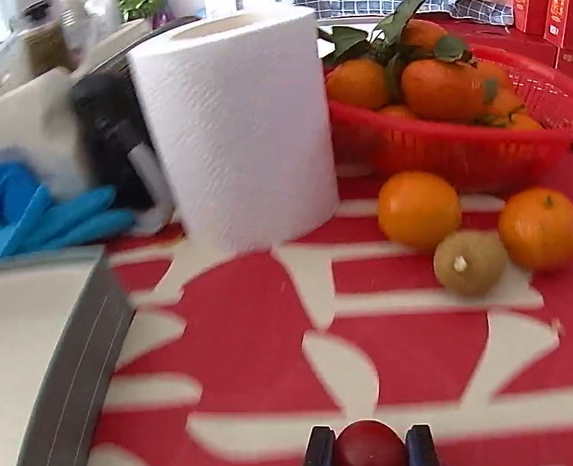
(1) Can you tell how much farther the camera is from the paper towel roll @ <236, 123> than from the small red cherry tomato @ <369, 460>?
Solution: 0.076 metres
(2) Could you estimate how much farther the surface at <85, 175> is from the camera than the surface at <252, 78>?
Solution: 0.075 metres
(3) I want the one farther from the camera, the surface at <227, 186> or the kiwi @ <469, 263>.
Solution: the surface at <227, 186>
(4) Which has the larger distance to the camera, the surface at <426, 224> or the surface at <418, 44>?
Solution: the surface at <418, 44>
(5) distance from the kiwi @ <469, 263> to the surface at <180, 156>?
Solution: 0.127 metres
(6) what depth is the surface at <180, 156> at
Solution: 0.180 metres
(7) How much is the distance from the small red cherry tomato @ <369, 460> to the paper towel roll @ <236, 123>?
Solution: 0.130 metres
